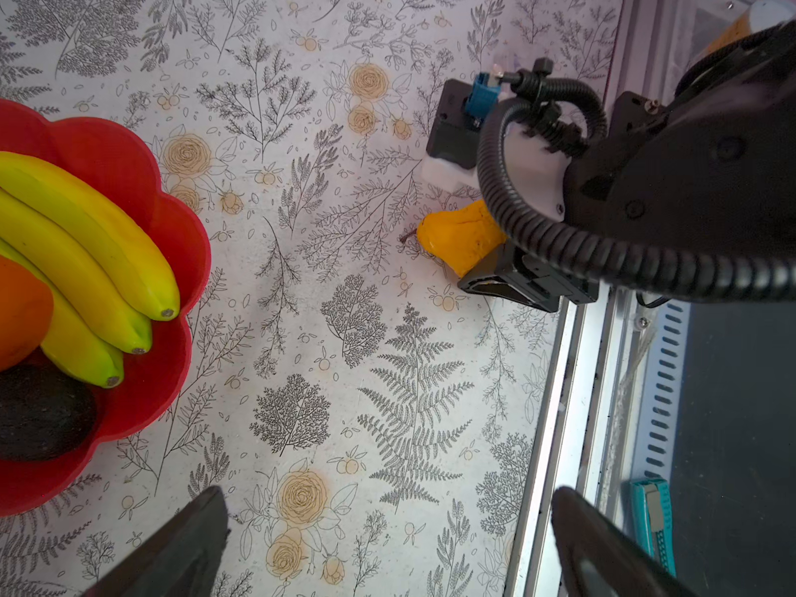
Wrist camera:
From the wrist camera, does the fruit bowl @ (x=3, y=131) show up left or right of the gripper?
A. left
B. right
A
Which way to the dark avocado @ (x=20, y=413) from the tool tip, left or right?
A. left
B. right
A
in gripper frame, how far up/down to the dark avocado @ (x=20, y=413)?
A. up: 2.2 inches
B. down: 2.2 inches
B
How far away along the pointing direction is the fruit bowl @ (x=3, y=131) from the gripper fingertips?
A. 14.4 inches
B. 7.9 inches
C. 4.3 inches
B
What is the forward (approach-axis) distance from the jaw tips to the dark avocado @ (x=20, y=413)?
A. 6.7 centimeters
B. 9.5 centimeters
B
